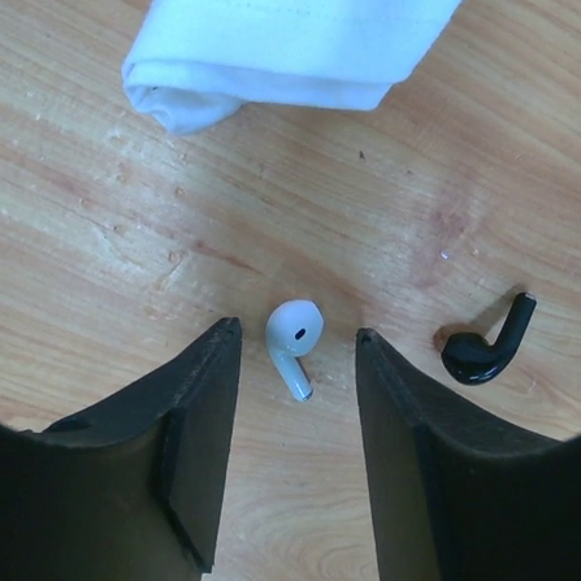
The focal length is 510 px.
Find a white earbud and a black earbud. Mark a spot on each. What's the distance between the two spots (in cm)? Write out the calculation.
White earbud: at (295, 324), depth: about 14.9 cm
Black earbud: at (475, 360), depth: about 14.7 cm
Gap in the image plane: about 5.3 cm
Depth gap = 14.9 - 14.7 = 0.2 cm
Straight-line distance = sqrt(gap in the image plane^2 + depth gap^2) = sqrt(5.3^2 + 0.2^2) = 5.3 cm
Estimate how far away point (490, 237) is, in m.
0.146
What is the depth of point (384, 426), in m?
0.093
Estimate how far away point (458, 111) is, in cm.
13.4
